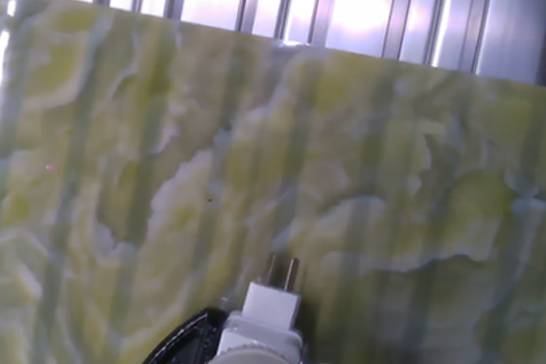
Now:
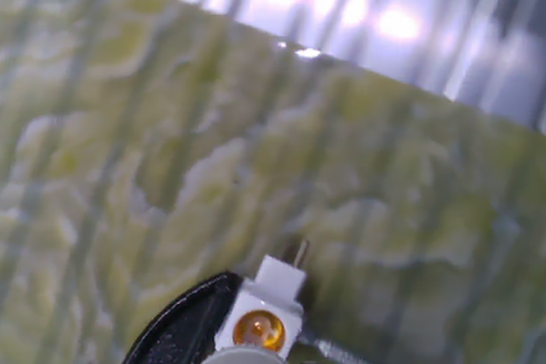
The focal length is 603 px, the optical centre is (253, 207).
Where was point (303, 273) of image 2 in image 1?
[296, 297]
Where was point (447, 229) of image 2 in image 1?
[459, 218]
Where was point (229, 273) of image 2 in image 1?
[211, 310]
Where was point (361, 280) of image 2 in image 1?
[368, 292]
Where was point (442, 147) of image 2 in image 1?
[437, 125]
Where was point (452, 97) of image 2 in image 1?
[437, 64]
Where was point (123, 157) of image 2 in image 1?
[79, 192]
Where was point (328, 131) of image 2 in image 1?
[303, 127]
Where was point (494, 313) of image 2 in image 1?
[530, 309]
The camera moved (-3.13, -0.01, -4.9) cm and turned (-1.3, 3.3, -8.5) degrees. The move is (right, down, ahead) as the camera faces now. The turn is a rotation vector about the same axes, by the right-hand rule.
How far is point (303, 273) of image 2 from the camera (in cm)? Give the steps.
Match in image 1: (296, 297)
Lens distortion: small
Without the rotation = (296, 297) rotated by (1.3, -3.3, 8.5) degrees = (249, 286)
Disparity in x = 249 − 303 = -54 px
Pixels from centre = 249 − 253 = -4 px
Depth = (focal length × move right − pixels from centre × move ahead) ÷ disparity = (603 × (-3.13) − (-4) × (-4.9)) ÷ (-54) = (-1887.39 − 19.6) ÷ (-54) = -1906.99 ÷ (-54) = 35.3 cm
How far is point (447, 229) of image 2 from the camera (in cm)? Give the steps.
Match in image 1: (459, 218)
Lens distortion: small
Without the rotation = (459, 218) rotated by (1.3, -3.3, 8.5) degrees = (418, 232)
Disparity in x = 418 − 447 = -29 px
Pixels from centre = 418 − 253 = 165 px
Depth = (focal length × move right − pixels from centre × move ahead) ÷ disparity = (603 × (-3.13) − 165 × (-4.9)) ÷ (-29) = (-1887.39 − (-808.5)) ÷ (-29) = -1078.89 ÷ (-29) = 37.2 cm
